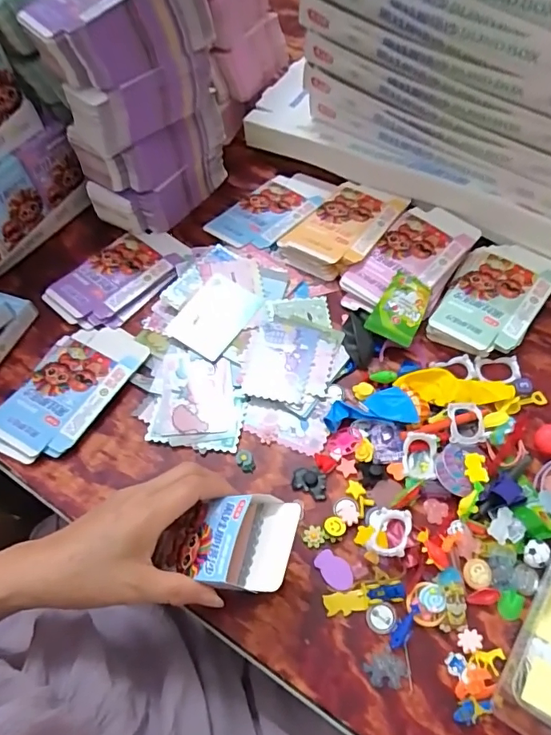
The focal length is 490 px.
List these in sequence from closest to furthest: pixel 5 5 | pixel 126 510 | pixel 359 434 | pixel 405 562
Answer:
pixel 126 510 < pixel 405 562 < pixel 359 434 < pixel 5 5

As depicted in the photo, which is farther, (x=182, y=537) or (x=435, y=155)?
(x=435, y=155)

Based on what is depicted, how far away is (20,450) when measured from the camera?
0.472m

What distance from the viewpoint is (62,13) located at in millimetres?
483

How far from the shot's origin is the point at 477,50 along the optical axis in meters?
0.442

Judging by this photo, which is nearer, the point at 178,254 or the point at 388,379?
the point at 388,379

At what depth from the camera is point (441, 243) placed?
546 mm

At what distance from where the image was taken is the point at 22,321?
1.820 ft

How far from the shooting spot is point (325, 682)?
34.6cm

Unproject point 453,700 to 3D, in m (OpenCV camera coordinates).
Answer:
(0.133, 0.248, 0.329)

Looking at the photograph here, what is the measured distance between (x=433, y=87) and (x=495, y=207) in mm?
134

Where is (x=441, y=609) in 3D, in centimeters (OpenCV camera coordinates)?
(13.0, 19.0, 35.3)

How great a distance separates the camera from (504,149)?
1.618ft

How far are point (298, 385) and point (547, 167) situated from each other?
316 millimetres

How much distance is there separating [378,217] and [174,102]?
24.0 cm

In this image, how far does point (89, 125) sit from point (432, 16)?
0.327 meters

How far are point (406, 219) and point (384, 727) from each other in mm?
500

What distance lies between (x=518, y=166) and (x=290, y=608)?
0.470 meters

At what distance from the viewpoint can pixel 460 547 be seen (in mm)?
384

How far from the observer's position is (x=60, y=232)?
632 millimetres

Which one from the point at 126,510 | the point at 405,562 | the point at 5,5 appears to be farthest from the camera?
the point at 5,5

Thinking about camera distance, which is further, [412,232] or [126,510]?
[412,232]

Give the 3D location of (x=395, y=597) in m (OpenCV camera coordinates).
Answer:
(0.097, 0.186, 0.368)
